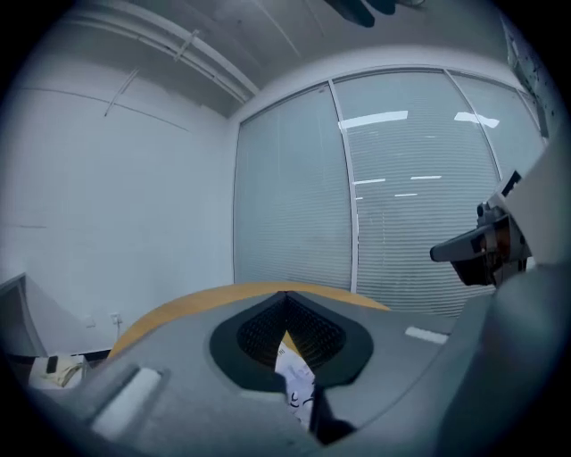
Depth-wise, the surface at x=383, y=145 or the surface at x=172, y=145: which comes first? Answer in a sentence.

Comparing how far the surface at x=383, y=145 and the surface at x=172, y=145 are from the camera, the nearer is the surface at x=383, y=145.

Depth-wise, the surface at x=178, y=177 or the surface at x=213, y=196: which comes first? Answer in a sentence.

Comparing how far the surface at x=178, y=177 and the surface at x=213, y=196 are from the camera, the nearer is the surface at x=178, y=177.

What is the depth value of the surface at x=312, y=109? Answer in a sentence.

Looking through the camera, the surface at x=312, y=109 is about 90.9 cm away.

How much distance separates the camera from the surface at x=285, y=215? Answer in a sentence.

Looking through the camera, the surface at x=285, y=215 is about 99.2 cm away.

